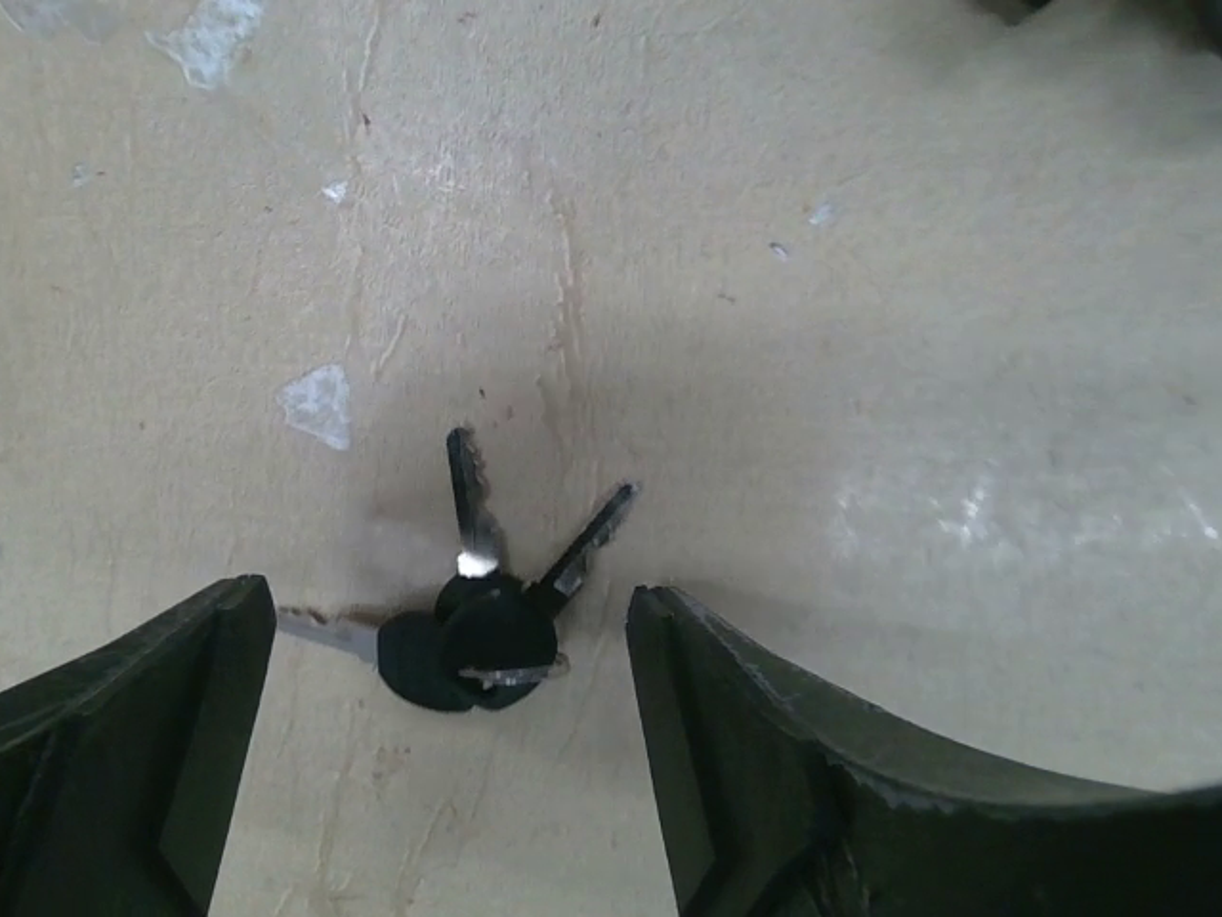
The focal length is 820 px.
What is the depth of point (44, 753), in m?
0.074
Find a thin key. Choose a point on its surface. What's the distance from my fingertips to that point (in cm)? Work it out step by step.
Where the fingertips would meet: pixel (447, 600), depth ≈ 14.8 cm
Thin key: pixel (482, 558), depth ≈ 16.6 cm
Forward = object depth − fingertip depth = 16.6 − 14.8 = 1.8 cm
Right of the fingertips ≈ 0.6 cm
Down from the fingertips ≈ -0.5 cm
Straight-line distance = √(forward² + right² + down²) = √(1.8² + 0.6² + (-0.5)²) = 2.0 cm
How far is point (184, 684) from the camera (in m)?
0.107
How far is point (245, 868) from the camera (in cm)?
21.7
